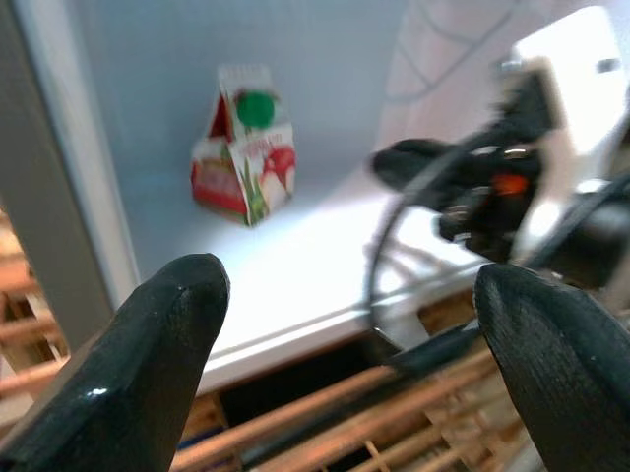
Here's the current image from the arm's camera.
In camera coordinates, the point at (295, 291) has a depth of 26.7 cm.
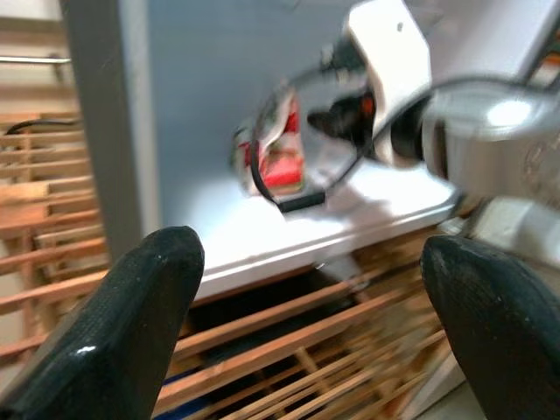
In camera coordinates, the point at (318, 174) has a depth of 41.6 cm.
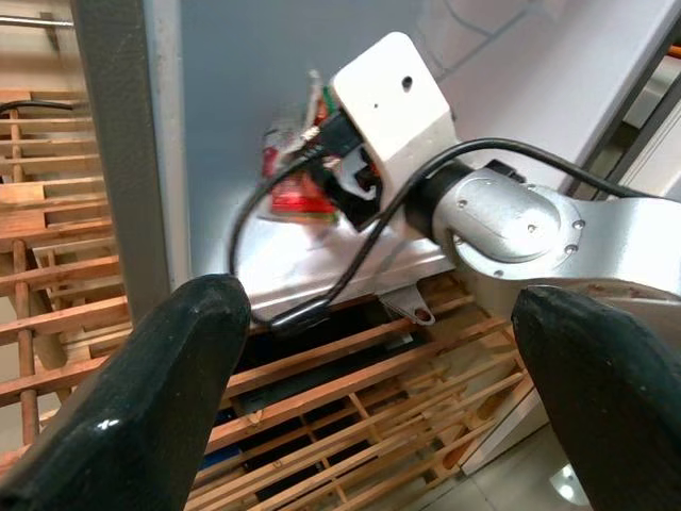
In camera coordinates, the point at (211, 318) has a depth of 7.9 cm.
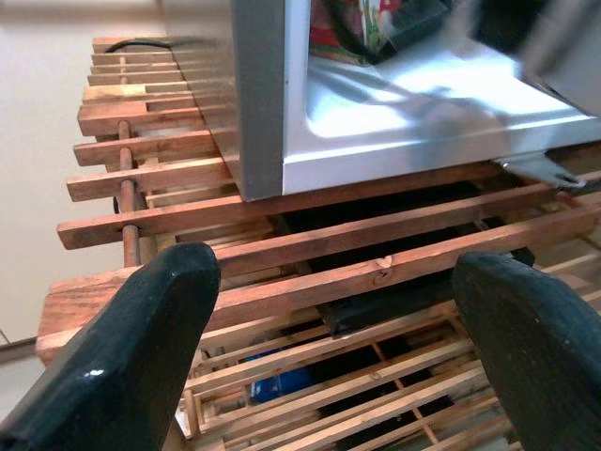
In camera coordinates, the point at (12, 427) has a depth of 5.0 cm.
